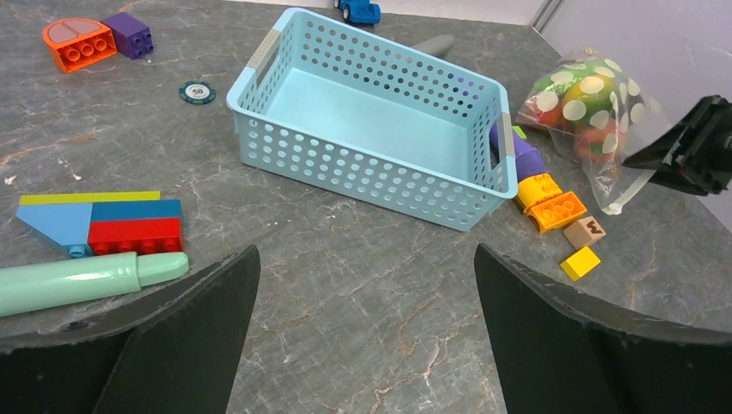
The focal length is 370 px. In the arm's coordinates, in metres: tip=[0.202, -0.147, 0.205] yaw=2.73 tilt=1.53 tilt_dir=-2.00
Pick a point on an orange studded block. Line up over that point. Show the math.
Orange studded block: pixel (77, 38)
Spot straight below the gripper: (300, 373)
Error right in the picture ≈ -0.277 m
Error up in the picture ≈ 0.312 m
Picture right, in the arm's axes = (cos(yaw), sin(yaw)) = (cos(2.73), sin(2.73)) = (-0.916, 0.400)
Picture up, in the arm's axes = (-sin(yaw), cos(yaw)) = (-0.400, -0.916)
Move = error right × picture right + error up × picture up = -0.277 × (-0.916, 0.400) + 0.312 × (-0.400, -0.916) = (0.129, -0.397) m
Goal = tip + move = (0.202, -0.147) + (0.129, -0.397) = (0.331, -0.544) m
Length of the move = √(0.129² + (-0.397)²) = 0.417 m
Already lined up (within 0.02 m)? 0.417 ≥ 0.02, so no
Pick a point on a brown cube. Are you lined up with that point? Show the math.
Brown cube: pixel (583, 233)
Spot straight below the gripper: (300, 373)
Error right in the picture ≈ 0.326 m
Error up in the picture ≈ 0.175 m
Picture right, in the arm's axes = (cos(yaw), sin(yaw)) = (cos(2.73), sin(2.73)) = (-0.916, 0.400)
Picture up, in the arm's axes = (-sin(yaw), cos(yaw)) = (-0.400, -0.916)
Move = error right × picture right + error up × picture up = 0.326 × (-0.916, 0.400) + 0.175 × (-0.400, -0.916) = (-0.369, -0.030) m
Goal = tip + move = (0.202, -0.147) + (-0.369, -0.030) = (-0.167, -0.177) m
Length of the move = √((-0.369)² + (-0.030)²) = 0.370 m
Lined up (within 0.02 m)? 0.370 ≥ 0.02, so no
